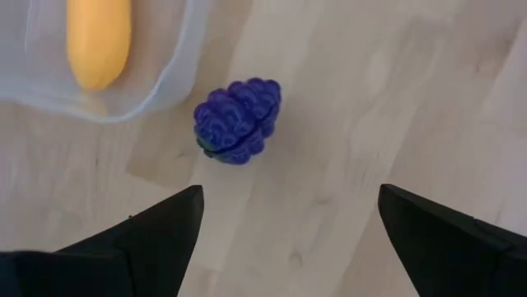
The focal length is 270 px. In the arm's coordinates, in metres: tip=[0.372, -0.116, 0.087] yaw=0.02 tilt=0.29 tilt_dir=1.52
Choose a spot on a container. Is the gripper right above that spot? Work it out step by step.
Container: pixel (152, 86)
Spot straight below the gripper: (276, 165)
Error right in the picture ≈ -0.092 m
Error up in the picture ≈ 0.059 m
Picture right, in the arm's axes = (cos(yaw), sin(yaw)) = (cos(0.02), sin(0.02)) = (1.000, 0.020)
Picture up, in the arm's axes = (-sin(yaw), cos(yaw)) = (-0.020, 1.000)
Move = error right × picture right + error up × picture up = -0.092 × (1.000, 0.020) + 0.059 × (-0.020, 1.000) = (-0.093, 0.057) m
New position = tip + move = (0.372, -0.116) + (-0.093, 0.057) = (0.279, -0.059) m
Length of the move = √((-0.093)² + 0.057²) = 0.109 m
Lined up (within 0.02 m)? 0.109 ≥ 0.02, so no
